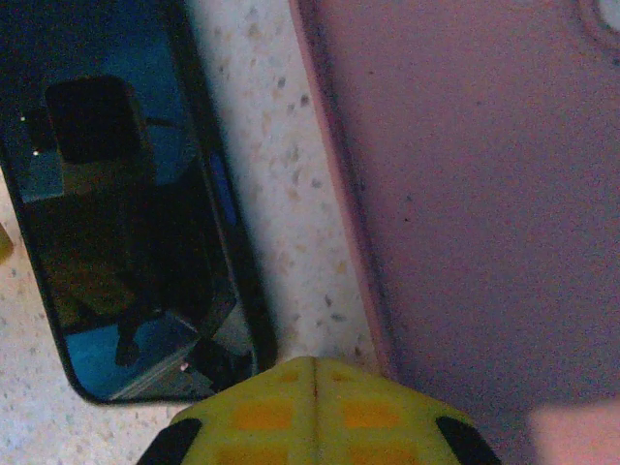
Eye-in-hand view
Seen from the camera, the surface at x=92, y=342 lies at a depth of 115 mm.
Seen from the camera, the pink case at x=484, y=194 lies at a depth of 74 mm.
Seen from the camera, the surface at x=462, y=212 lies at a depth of 76 mm.
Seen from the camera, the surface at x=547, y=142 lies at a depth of 70 mm.
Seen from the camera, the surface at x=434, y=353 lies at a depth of 83 mm.
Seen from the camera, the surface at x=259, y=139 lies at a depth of 94 mm.
